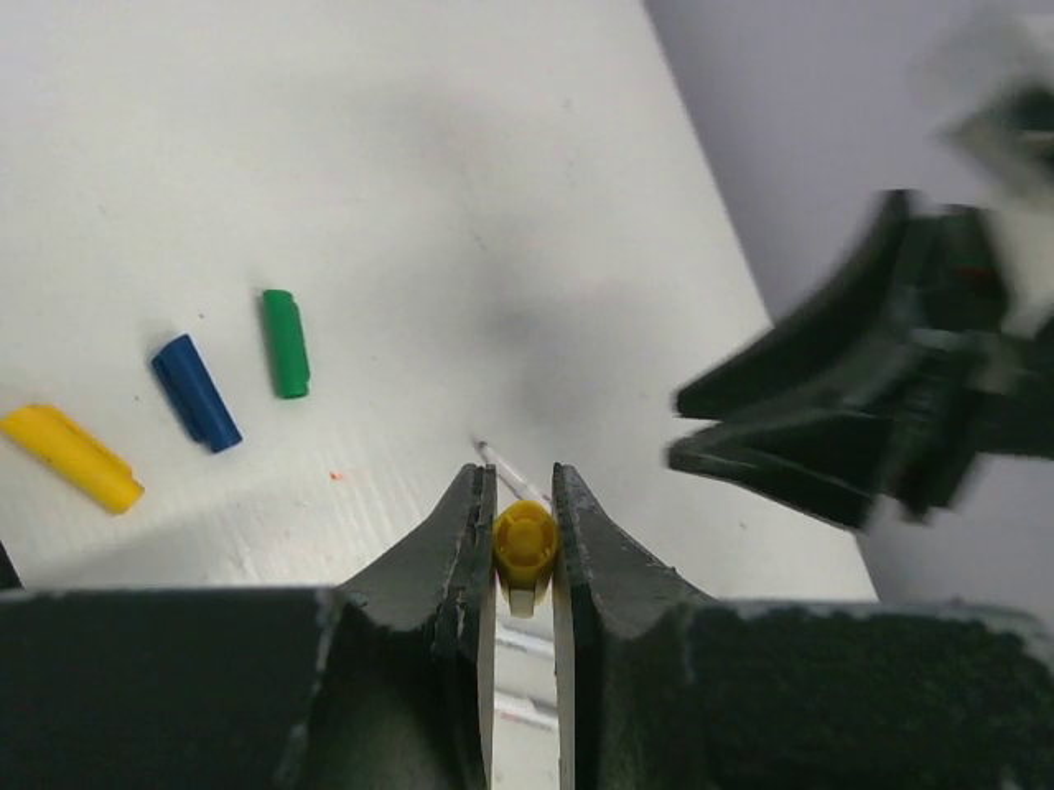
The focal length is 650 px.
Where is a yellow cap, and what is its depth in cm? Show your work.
Position in the image: (41, 428)
Opposite edges: (60, 472), (88, 434)
Apparent size = √((88 − 60)² + (472 − 434)²) = 47 px
Actual size ≈ 1.3 cm
Distance from the camera = focal length × actual size ÷ apparent size = 650 × 1.3 ÷ 47 = 18.0 cm
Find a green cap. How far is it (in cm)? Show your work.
Position in the image: (290, 371)
Opposite edges: (278, 290), (294, 397)
Apparent size = √((294 − 278)² + (397 − 290)²) = 108 px
Actual size ≈ 4.2 cm
Distance from the camera = focal length × actual size ÷ apparent size = 650 × 4.2 ÷ 108 = 25.3 cm
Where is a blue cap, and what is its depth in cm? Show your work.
Position in the image: (181, 371)
Opposite edges: (167, 345), (222, 450)
Apparent size = √((222 − 167)² + (450 − 345)²) = 119 px
Actual size ≈ 3.9 cm
Distance from the camera = focal length × actual size ÷ apparent size = 650 × 3.9 ÷ 119 = 21.3 cm
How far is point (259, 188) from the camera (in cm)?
26.3
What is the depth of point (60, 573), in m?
0.188
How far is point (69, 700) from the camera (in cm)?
3.1
